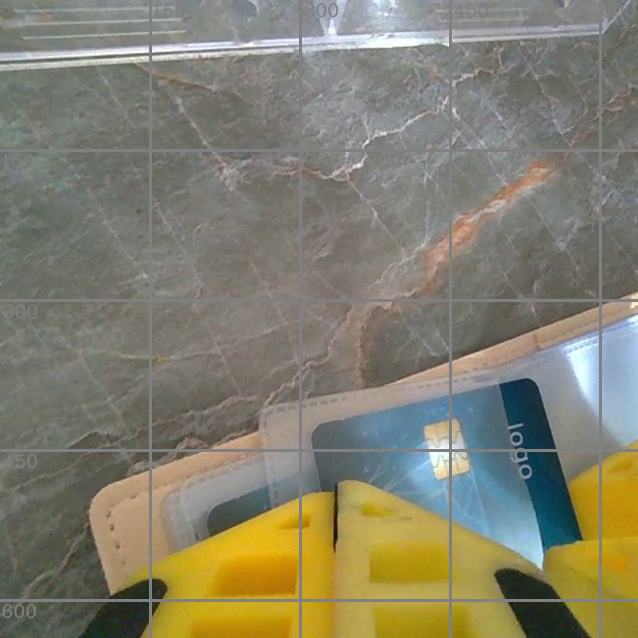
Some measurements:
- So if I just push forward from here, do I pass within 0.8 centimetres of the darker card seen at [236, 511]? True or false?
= false
